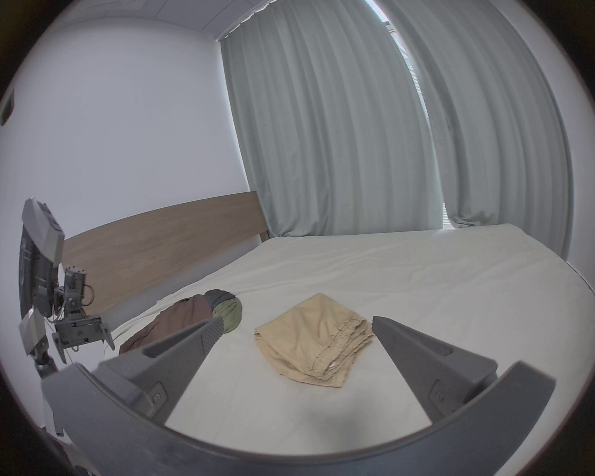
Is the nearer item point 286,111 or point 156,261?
point 156,261

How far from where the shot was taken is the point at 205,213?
1.03 m

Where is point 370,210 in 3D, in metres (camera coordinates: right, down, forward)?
(0.521, -0.199, 1.067)

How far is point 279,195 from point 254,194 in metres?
0.25

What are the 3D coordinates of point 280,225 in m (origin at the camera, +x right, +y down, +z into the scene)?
(-0.149, -0.125, 1.457)

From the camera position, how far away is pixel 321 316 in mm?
389

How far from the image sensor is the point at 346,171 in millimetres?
1061

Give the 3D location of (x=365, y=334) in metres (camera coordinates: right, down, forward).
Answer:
(0.150, 0.209, 0.302)

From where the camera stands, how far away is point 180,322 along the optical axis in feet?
1.41

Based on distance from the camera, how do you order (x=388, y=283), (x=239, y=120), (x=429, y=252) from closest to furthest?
(x=388, y=283) < (x=429, y=252) < (x=239, y=120)

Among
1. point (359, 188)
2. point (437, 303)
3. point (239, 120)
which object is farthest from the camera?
point (239, 120)

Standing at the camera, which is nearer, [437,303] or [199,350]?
[199,350]

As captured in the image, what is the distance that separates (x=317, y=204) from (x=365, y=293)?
86.7cm

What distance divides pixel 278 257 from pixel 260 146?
975mm

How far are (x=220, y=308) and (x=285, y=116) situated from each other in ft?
4.53

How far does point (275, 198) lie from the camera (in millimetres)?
1406

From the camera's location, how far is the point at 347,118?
0.90 meters

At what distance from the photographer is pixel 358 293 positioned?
1.672 feet

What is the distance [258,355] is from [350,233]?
1053mm

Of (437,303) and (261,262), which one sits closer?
(437,303)

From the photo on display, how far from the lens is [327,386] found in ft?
0.79

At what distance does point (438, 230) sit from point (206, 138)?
184.8 centimetres

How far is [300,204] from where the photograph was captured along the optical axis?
1.31 metres
